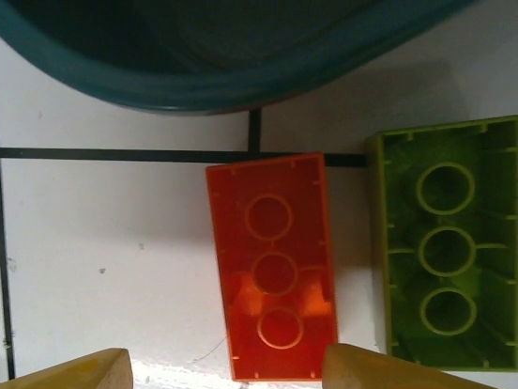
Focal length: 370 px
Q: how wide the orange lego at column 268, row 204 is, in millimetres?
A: Edge to edge, the orange lego at column 268, row 204 spans 31 mm.
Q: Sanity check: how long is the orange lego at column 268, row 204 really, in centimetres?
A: Physically, the orange lego at column 268, row 204 is about 6.2 cm in length.
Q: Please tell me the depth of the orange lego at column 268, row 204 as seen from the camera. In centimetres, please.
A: The orange lego at column 268, row 204 has a depth from the camera of 10.2 cm.
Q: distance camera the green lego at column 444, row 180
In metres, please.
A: The range from the camera to the green lego at column 444, row 180 is 0.098 m.
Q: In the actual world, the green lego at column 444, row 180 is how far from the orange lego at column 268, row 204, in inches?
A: The 3D distance between the green lego at column 444, row 180 and the orange lego at column 268, row 204 comes to 1.8 in.
